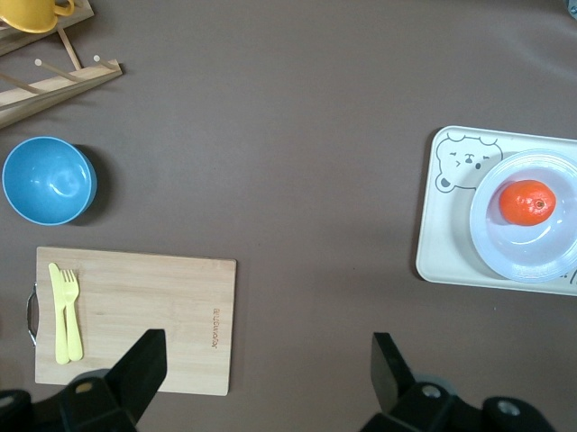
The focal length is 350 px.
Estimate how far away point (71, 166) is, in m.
0.560
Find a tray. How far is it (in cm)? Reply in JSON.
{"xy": [465, 153], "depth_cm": 58.9}
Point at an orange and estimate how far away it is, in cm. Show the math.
Location: (527, 202)
Endpoints: (527, 180), (527, 225)
Size in the image = 225 − 180 = 45 px
Actual size ≈ 7.2 cm
Depth = focal length × actual size ÷ size in the image = 350 × 7.2 ÷ 45 = 56.0 cm
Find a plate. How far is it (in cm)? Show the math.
Location: (534, 254)
Endpoints: (523, 151), (523, 282)
Size in the image = 282 − 151 = 131 px
Actual size ≈ 22.3 cm
Depth = focal length × actual size ÷ size in the image = 350 × 22.3 ÷ 131 = 59.6 cm
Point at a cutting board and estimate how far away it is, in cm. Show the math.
Location: (132, 292)
Endpoints: (39, 314), (232, 327)
Size in the image = √((232 − 39)² + (327 − 314)²) = 193 px
Actual size ≈ 32.8 cm
Depth = focal length × actual size ÷ size in the image = 350 × 32.8 ÷ 193 = 59.5 cm
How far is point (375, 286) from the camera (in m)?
0.607
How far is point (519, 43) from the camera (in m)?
0.579
